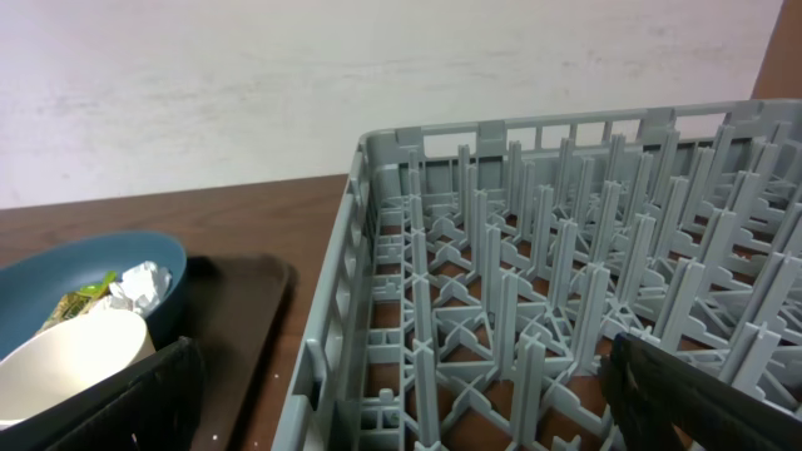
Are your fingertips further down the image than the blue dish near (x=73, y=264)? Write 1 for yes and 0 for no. 1.
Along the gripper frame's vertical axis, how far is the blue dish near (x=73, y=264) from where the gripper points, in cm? Down by 12.9 cm.
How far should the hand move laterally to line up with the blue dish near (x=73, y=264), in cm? Left by 31.8 cm.
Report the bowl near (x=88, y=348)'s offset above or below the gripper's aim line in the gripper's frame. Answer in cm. Down by 9.5 cm.
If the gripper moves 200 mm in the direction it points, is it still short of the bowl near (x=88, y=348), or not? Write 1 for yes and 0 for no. 0
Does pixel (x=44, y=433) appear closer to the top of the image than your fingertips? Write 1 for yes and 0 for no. 0.
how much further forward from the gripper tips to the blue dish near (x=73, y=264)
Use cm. 26.7 cm.
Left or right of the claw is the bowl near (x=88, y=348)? Left.
